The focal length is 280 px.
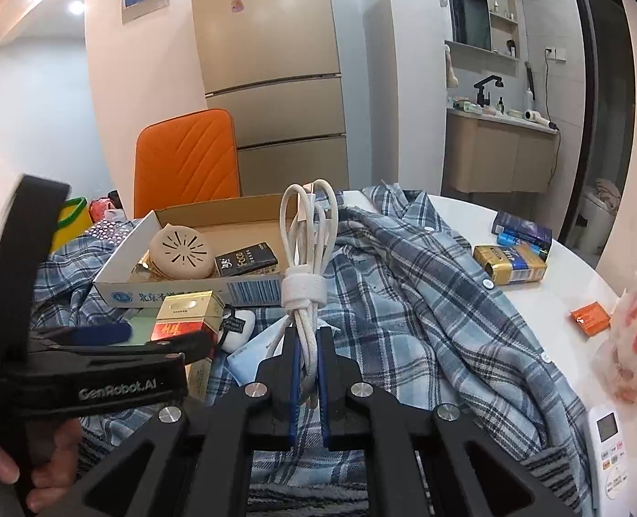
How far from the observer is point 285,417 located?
0.220 feet

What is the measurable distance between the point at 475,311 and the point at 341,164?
97.8cm

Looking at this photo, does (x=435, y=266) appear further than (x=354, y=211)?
No

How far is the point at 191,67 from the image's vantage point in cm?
115.2

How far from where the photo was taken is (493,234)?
348 millimetres

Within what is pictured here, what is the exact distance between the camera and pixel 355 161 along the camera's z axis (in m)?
1.612

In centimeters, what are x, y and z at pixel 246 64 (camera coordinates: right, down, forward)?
(-25.5, -71.1, 81.6)

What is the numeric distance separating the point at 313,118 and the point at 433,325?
96.0 centimetres

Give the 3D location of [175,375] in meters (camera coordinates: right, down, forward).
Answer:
(-0.066, 0.054, 0.109)

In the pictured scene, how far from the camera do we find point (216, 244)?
35.8 cm

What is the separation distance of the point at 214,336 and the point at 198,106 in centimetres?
154.0

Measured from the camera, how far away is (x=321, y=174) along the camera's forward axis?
43.26 inches

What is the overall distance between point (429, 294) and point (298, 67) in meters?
0.965

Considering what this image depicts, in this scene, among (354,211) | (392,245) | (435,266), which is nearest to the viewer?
(435,266)

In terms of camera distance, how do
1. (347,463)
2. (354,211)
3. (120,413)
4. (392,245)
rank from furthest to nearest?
(354,211) → (392,245) → (120,413) → (347,463)

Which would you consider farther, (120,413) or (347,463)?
(120,413)

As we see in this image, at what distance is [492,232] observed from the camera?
0.350 metres

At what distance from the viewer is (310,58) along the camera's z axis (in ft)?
2.726

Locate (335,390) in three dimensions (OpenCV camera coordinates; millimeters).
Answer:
(5, 40, 77)

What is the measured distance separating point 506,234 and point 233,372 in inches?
14.65

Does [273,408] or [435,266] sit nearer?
[273,408]

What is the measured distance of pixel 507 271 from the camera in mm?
249

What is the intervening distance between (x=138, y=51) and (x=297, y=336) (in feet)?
6.010
